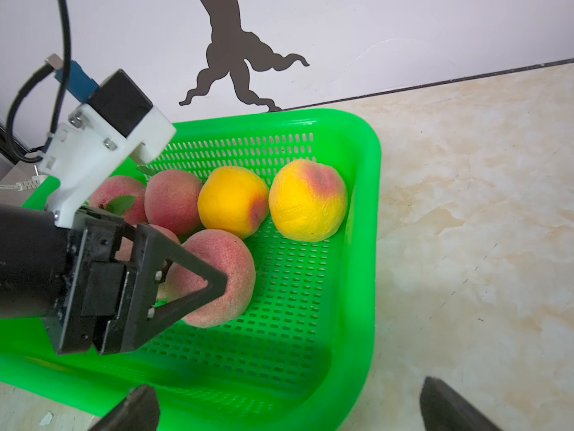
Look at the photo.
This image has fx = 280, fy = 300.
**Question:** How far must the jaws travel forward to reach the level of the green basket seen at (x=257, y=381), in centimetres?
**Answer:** About 10.1 centimetres.

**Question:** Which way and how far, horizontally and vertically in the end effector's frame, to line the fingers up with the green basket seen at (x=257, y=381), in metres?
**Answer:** It's 0.028 metres to the left and 0.121 metres down.

